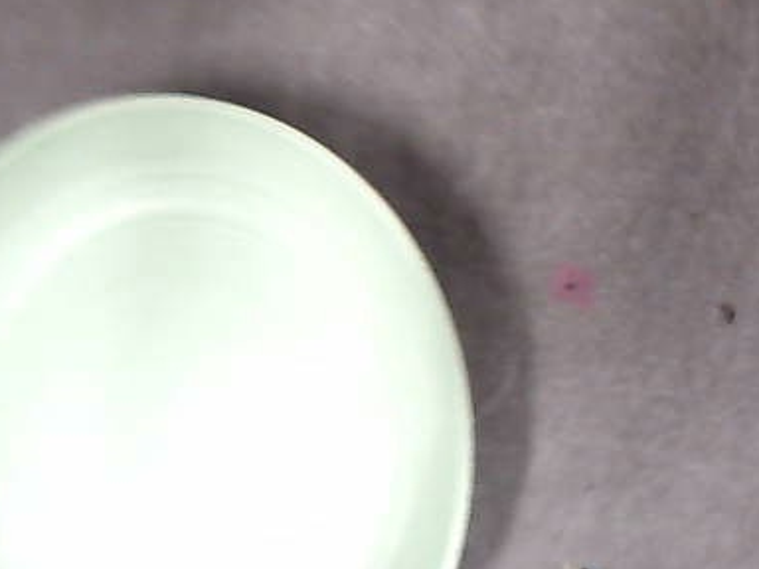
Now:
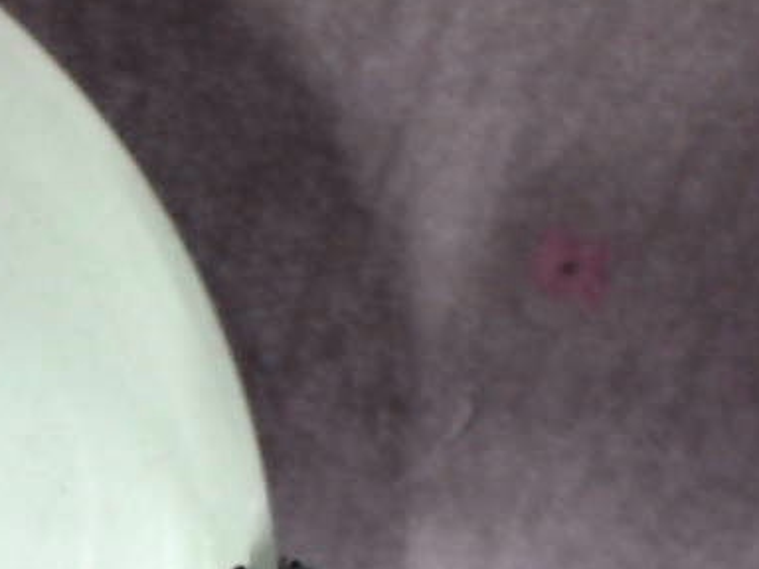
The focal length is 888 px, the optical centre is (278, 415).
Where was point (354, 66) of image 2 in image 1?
[449, 184]
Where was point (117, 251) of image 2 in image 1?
[311, 285]
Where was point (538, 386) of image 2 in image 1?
[555, 352]
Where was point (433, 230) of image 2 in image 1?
[493, 268]
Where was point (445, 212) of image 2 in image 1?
[500, 258]
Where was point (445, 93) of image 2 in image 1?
[499, 196]
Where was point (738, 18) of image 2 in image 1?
[650, 155]
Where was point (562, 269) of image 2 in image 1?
[566, 287]
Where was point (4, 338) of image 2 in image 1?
[238, 338]
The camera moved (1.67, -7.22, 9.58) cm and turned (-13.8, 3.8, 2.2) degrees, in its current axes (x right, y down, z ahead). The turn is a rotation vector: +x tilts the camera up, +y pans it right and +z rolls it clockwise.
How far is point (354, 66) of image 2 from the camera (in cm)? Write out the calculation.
Match in image 1: (449, 184)
Lens distortion: small
Corrected for the turn = (449, 184) rotated by (13.8, -3.8, -2.2) degrees = (388, -67)
Shift in y = -67 - 66 = -133 px
Pixels from centre = -67 - 415 = -482 px
Depth = (focal length * move down - pixels from centre * move ahead) / shift = (888 * (-7.22) - (-482) * 9.58) / (-133) = (-6411.36 - (-4617.56)) / (-133) = -1793.8 / (-133) = 13.5 cm
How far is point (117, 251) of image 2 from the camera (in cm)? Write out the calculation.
Match in image 1: (311, 285)
Lens distortion: small
Corrected for the turn = (311, 285) rotated by (13.8, -3.8, -2.2) degrees = (242, 54)
Shift in y = 54 - 251 = -197 px
Pixels from centre = 54 - 415 = -361 px
Depth = (focal length * move down - pixels from centre * move ahead) / shift = (888 * (-7.22) - (-361) * 9.58) / (-197) = (-6411.36 - (-3458.38)) / (-197) = -2952.98 / (-197) = 15.0 cm
